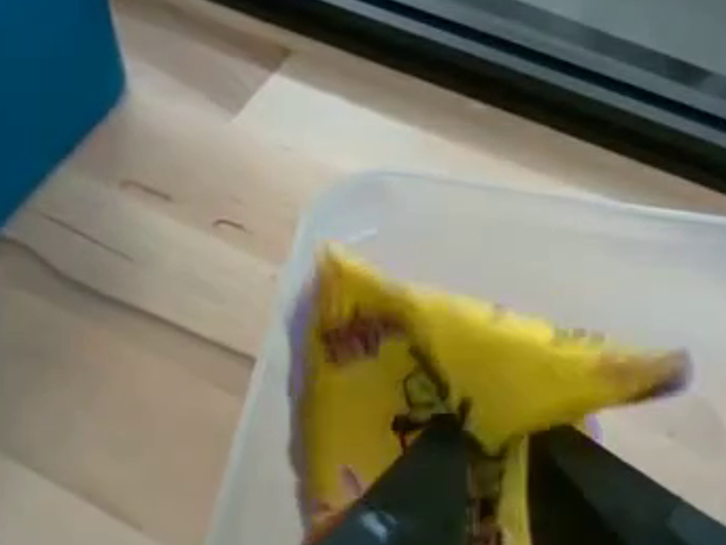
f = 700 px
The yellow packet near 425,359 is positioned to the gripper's left.
